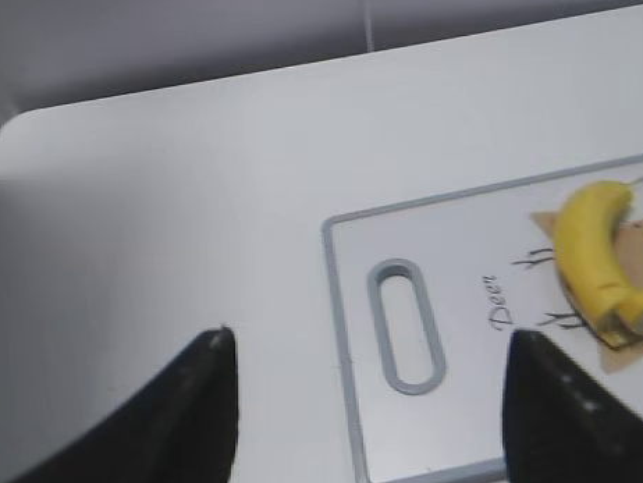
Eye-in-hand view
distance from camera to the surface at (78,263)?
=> 55cm
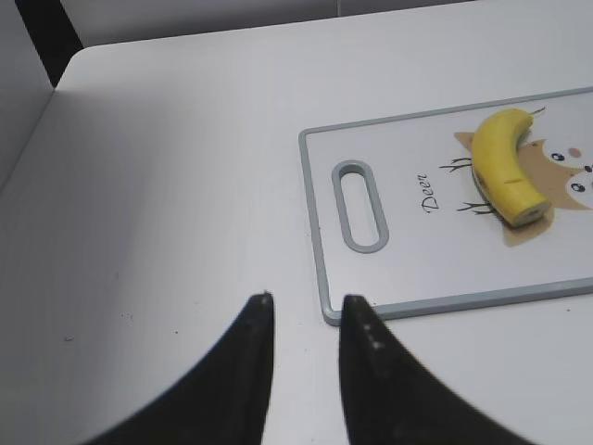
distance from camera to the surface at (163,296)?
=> 38cm
